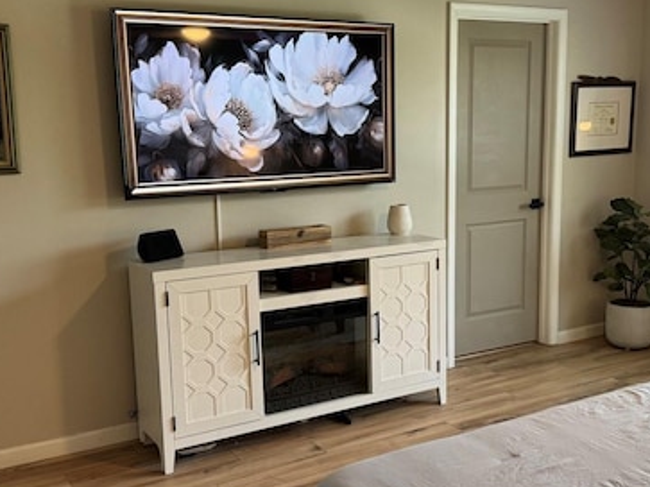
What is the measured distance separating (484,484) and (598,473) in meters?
0.28

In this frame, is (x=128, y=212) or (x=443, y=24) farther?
(x=443, y=24)

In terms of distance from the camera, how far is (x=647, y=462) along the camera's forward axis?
1863mm

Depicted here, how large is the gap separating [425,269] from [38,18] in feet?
6.73

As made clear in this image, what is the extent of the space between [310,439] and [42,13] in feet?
7.14

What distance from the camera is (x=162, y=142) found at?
3.48 meters

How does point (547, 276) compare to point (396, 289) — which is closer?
point (396, 289)

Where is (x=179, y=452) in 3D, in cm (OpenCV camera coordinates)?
(-63, 91, 341)

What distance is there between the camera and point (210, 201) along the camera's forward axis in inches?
145

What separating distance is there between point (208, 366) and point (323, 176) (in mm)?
1134

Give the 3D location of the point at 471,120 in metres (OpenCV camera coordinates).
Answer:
(0.86, -0.72, 4.51)

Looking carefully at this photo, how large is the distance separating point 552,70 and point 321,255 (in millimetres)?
2116

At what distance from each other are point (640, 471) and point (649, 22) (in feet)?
12.7

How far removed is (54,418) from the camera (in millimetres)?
3499

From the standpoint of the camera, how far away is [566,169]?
15.7ft

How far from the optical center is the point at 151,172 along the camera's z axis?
3478mm

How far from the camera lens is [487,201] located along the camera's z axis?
4649mm

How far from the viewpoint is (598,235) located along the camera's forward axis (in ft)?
15.9

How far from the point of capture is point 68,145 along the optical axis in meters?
3.39

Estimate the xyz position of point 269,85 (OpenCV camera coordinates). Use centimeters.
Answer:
(-26, -75, 369)

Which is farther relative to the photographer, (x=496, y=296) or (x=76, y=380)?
(x=496, y=296)
